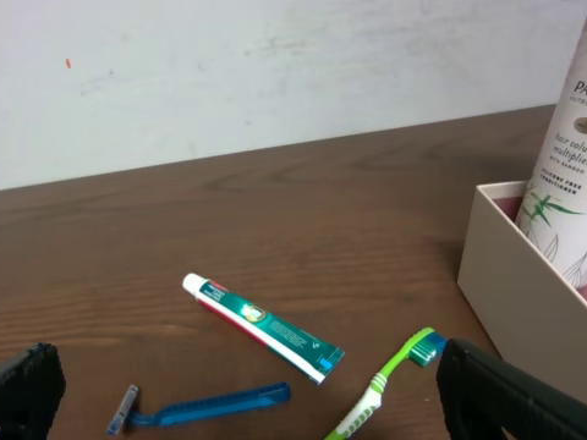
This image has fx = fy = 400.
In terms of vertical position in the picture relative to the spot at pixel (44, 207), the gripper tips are further down.
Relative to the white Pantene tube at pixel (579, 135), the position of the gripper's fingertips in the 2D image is lower.
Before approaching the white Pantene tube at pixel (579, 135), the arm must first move 0.177 m to the right and 0.023 m up.
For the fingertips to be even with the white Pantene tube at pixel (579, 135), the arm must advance 0.133 m.
